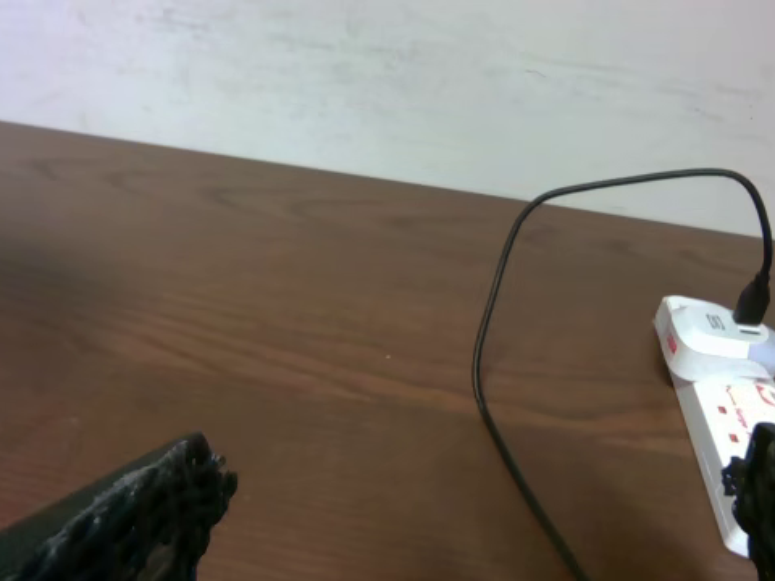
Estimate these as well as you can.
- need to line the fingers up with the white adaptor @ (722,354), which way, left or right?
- right
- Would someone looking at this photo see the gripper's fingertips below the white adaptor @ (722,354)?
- yes
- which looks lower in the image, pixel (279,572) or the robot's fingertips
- pixel (279,572)
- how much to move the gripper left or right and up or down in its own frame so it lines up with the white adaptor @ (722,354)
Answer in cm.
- right by 16.2cm; down by 10.7cm
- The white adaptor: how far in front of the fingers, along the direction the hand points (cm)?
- ~21.7cm
